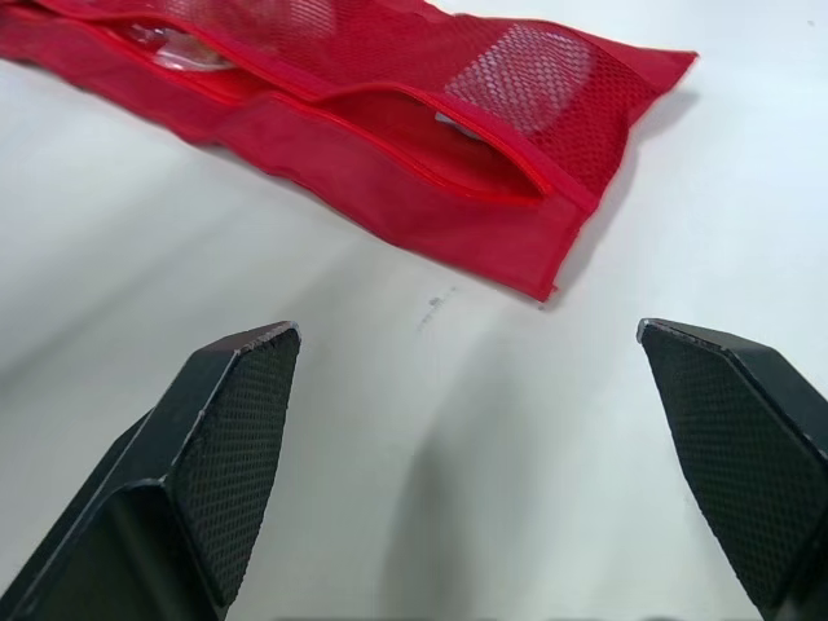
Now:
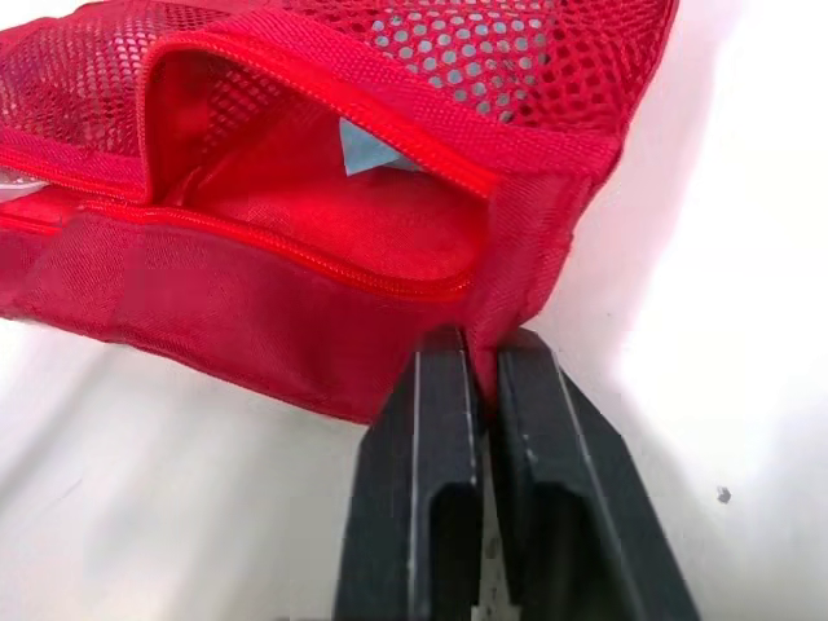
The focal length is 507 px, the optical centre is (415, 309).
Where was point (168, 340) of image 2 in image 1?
[309, 186]
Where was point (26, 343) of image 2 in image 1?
[203, 166]
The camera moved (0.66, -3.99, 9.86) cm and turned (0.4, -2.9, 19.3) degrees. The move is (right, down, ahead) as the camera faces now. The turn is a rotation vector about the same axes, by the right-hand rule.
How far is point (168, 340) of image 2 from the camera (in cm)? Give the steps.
In image 1: (309, 186)
Lens distortion: small
With the camera's turn undone = (309, 186) rotated by (-0.4, 2.9, -19.3) degrees = (302, 228)
Disparity in x = 302 − 168 = 134 px
Pixels from centre = 302 − 415 = -113 px
Depth = (focal length × move right − pixels from centre × move ahead) ÷ disparity = (507 × 0.66 − (-113) × 9.86) ÷ 134 = (334.62 − (-1114.18)) ÷ 134 = 1448.8 ÷ 134 = 10.8 cm
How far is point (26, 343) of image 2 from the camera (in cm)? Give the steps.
In image 1: (203, 166)
Lens distortion: small
With the camera's turn undone = (203, 166) rotated by (-0.4, 2.9, -19.3) degrees = (199, 245)
Disparity in x = 199 − 26 = 173 px
Pixels from centre = 199 − 415 = -216 px
Depth = (focal length × move right − pixels from centre × move ahead) ÷ disparity = (507 × 0.66 − (-216) × 9.86) ÷ 173 = (334.62 − (-2129.76)) ÷ 173 = 2464.38 ÷ 173 = 14.2 cm
